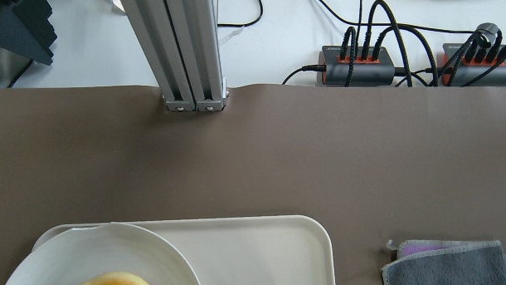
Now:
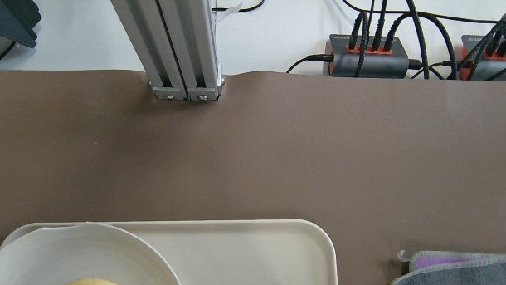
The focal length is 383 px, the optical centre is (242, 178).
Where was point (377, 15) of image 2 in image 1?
[365, 27]
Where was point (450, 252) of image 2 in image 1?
[433, 240]
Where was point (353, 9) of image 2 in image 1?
[343, 22]
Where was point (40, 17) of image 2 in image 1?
[55, 37]
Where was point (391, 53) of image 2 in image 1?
[379, 62]
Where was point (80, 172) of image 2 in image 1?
[102, 178]
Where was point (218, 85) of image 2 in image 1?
[223, 97]
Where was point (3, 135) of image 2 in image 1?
[31, 146]
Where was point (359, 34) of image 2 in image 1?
[349, 45]
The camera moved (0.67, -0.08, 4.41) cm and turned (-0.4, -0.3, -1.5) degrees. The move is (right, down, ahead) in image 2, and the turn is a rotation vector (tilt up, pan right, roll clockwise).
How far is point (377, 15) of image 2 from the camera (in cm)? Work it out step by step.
Match in image 1: (365, 27)
Lens distortion: small
Corrected for the turn = (365, 27) rotated by (0.4, 0.3, 1.5) degrees = (372, 27)
Disparity in y = 27 - 15 = 12 px
Pixels from centre = 27 - 178 = -151 px
Depth = (focal length * move down - pixels from centre * move ahead) / disparity = (383 * (-0.08) - (-151) * 4.41) / 12 = (-30.64 - (-665.91)) / 12 = 635.27 / 12 = 52.9 cm
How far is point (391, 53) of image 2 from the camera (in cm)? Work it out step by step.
Match in image 1: (379, 62)
Lens distortion: small
Corrected for the turn = (379, 62) rotated by (0.4, 0.3, 1.5) degrees = (385, 63)
Disparity in y = 63 - 53 = 10 px
Pixels from centre = 63 - 178 = -115 px
Depth = (focal length * move down - pixels from centre * move ahead) / disparity = (383 * (-0.08) - (-115) * 4.41) / 10 = (-30.64 - (-507.15)) / 10 = 476.51 / 10 = 47.7 cm
